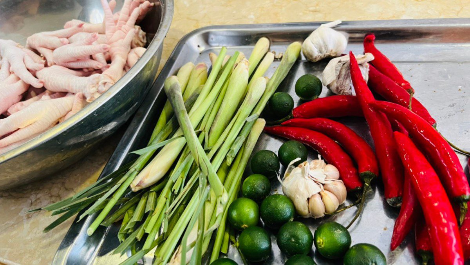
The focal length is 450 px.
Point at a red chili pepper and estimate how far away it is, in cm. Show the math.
Pixel: (380, 138)
Edges: (350, 51), (398, 206)
Size in pixels = √((398 - 350)² + (206 - 51)²) = 162 px
Real size ≈ 13.4 cm
Depth = focal length · real size / size in pixels = 450 · 13.4 / 162 = 37.2 cm
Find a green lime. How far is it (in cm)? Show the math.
Pixel: (331, 240)
Edges: (317, 227), (346, 251)
Size in pixels = √((346 - 317)² + (251 - 227)²) = 38 px
Real size ≈ 2.7 cm
Depth = focal length · real size / size in pixels = 450 · 2.7 / 38 = 32.0 cm
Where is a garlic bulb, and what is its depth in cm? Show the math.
Pixel: (313, 187)
Edges: (285, 172), (342, 203)
Size in pixels = √((342 - 285)² + (203 - 172)²) = 65 px
Real size ≈ 5.1 cm
Depth = focal length · real size / size in pixels = 450 · 5.1 / 65 = 35.3 cm
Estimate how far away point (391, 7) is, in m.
0.566
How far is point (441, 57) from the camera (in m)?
0.474
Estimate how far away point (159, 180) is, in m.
0.388
